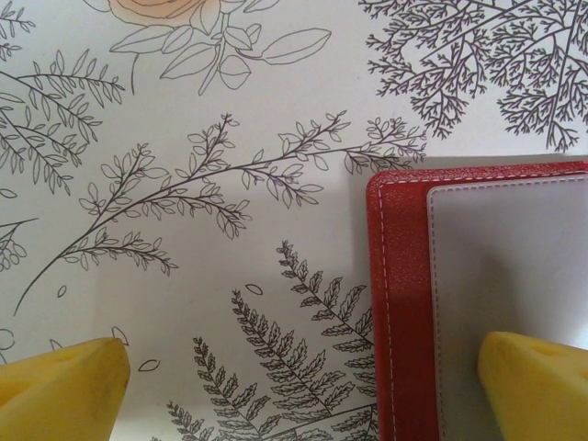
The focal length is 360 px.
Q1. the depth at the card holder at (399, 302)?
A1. 9.4 cm

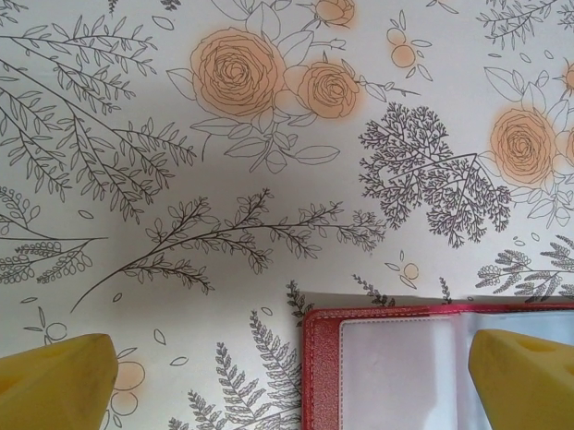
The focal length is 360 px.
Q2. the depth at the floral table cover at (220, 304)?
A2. 14.5 cm

